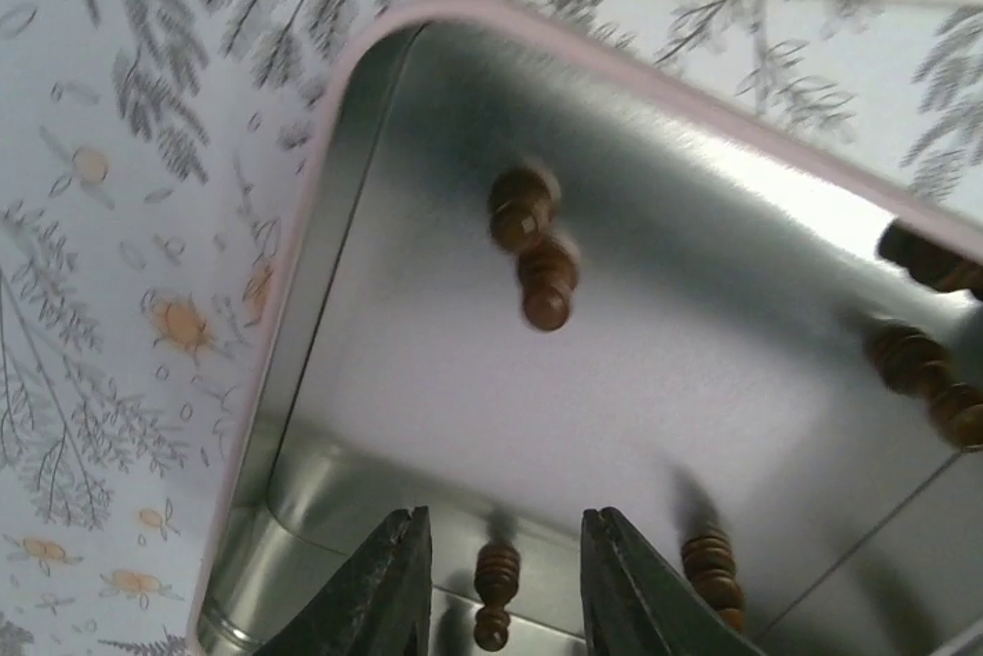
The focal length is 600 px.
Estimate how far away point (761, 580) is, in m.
0.203
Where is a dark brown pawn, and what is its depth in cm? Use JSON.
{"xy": [906, 355], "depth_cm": 14.8}
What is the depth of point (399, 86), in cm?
13.9
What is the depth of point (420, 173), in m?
0.149
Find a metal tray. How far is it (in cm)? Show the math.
Position in the image: (699, 410)
Opposite edges: (283, 309), (932, 478)
Apparent span = √((932 − 283)² + (478 − 309)²) = 671 px
Real span ≈ 19.8 cm
Distance = focal length × real span ÷ apparent span = 600 × 19.8 ÷ 671 = 17.7 cm
